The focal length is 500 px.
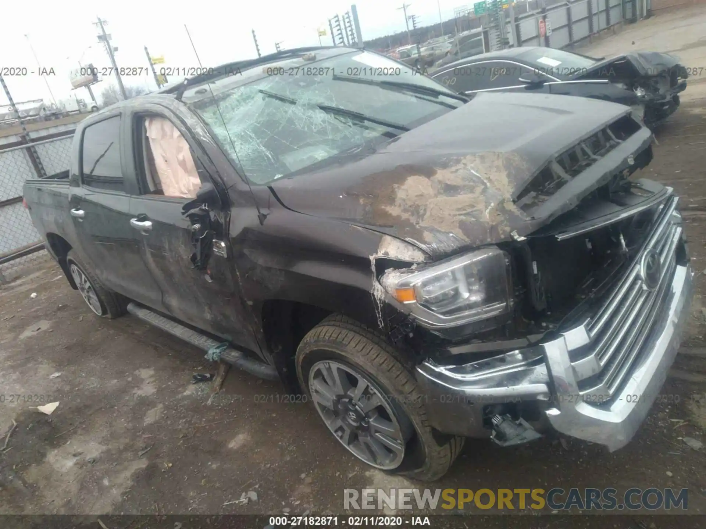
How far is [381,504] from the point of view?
93.4 inches

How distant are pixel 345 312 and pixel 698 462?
1.72m

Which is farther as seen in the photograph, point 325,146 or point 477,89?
point 477,89

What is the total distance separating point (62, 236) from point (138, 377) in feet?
4.84

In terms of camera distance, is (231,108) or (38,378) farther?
(38,378)

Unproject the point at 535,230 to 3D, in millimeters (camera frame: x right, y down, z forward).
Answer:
(668, -123, 1818)

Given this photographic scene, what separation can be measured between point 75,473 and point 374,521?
1.95 m

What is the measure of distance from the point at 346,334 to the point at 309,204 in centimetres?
59

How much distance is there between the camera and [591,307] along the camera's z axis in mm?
1976

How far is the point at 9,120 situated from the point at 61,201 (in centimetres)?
561

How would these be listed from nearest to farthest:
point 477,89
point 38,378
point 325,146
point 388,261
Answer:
point 388,261 → point 325,146 → point 38,378 → point 477,89

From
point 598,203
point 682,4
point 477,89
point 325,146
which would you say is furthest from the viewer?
point 682,4

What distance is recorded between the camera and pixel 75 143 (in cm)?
395

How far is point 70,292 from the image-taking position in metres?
6.16

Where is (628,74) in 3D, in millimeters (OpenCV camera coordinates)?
(3508, -2419, 6320)

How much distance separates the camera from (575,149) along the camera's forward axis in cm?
219

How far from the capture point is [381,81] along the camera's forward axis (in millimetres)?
3217

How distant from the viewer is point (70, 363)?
14.5 feet

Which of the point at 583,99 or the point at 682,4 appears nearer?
the point at 583,99

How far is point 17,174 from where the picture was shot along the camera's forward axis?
8.75 meters

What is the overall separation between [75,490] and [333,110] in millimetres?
2676

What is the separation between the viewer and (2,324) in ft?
18.5

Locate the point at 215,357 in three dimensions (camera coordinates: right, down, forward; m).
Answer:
(-0.84, 0.57, 3.04)
